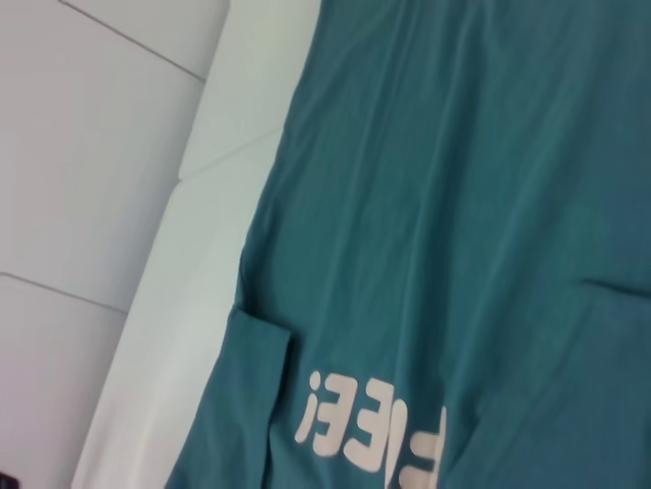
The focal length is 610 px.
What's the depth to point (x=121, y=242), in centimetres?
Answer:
The camera is 98.2 cm from point (x=121, y=242).
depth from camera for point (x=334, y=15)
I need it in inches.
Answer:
25.7 in or so.
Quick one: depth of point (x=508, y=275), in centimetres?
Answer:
33.3 cm, roughly.
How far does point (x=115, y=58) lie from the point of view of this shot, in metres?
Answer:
0.959 m or so.
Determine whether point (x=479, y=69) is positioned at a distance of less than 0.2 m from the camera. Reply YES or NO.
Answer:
NO
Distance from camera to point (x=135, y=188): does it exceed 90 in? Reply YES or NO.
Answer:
NO
